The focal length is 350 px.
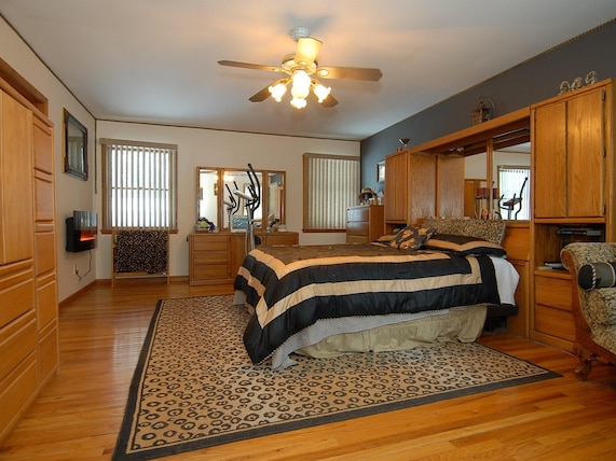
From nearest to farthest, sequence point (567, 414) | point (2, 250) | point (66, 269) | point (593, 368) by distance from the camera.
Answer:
point (2, 250)
point (567, 414)
point (593, 368)
point (66, 269)

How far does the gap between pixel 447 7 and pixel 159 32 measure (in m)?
2.34

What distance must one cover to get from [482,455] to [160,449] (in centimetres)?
139

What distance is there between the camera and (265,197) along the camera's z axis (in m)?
6.31

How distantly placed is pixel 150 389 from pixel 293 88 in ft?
7.88

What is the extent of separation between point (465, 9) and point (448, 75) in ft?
4.24

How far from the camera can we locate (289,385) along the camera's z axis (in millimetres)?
2112

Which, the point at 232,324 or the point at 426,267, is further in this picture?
the point at 232,324

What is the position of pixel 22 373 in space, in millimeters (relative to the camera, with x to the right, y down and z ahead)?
(-1427, 713, 1675)

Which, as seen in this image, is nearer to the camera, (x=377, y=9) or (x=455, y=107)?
(x=377, y=9)

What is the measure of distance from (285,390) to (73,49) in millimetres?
3582

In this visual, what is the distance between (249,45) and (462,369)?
3177mm

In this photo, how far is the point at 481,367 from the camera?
2.42 meters

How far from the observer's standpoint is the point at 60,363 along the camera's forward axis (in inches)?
92.9

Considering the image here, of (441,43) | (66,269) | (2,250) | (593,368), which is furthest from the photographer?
(66,269)

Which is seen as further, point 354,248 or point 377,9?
point 354,248

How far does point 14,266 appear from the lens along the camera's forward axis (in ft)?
5.30

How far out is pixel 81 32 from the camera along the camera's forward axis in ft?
9.62

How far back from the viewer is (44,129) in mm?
2053

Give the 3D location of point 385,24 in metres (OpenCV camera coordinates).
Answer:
(0.63, -1.68, 2.86)

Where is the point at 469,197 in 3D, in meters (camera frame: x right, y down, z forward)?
(1.91, -0.39, 4.21)

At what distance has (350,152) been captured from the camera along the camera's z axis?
269 inches

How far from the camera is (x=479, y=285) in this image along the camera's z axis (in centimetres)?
289
